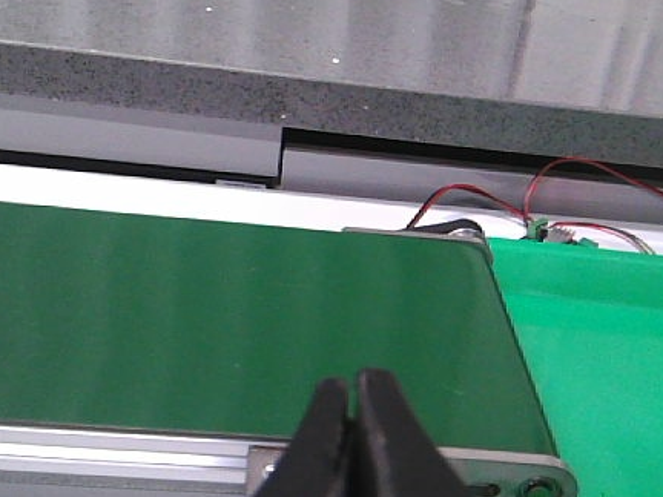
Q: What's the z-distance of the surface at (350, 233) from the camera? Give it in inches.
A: The surface at (350, 233) lies at roughly 15 inches from the camera.
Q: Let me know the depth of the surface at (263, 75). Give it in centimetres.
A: The distance from the camera to the surface at (263, 75) is 52 centimetres.
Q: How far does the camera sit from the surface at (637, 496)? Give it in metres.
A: The z-distance from the camera to the surface at (637, 496) is 0.34 metres.
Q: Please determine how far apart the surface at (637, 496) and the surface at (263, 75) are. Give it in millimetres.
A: The actual distance between the surface at (637, 496) and the surface at (263, 75) is close to 347 millimetres.
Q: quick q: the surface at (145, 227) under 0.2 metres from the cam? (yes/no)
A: No
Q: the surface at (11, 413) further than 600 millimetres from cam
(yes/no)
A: No
